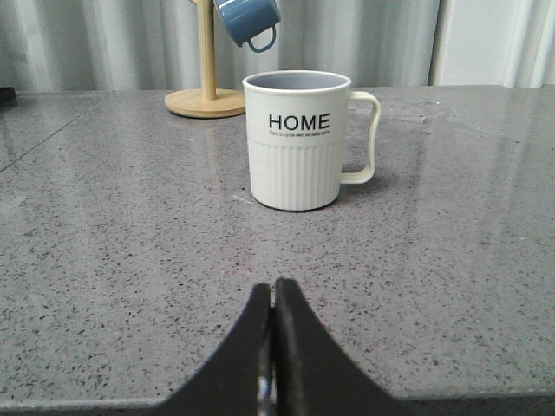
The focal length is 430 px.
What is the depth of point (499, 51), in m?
0.74
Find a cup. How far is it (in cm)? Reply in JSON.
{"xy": [296, 107], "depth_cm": 29.8}
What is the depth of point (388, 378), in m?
0.20
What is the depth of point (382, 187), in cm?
38.0
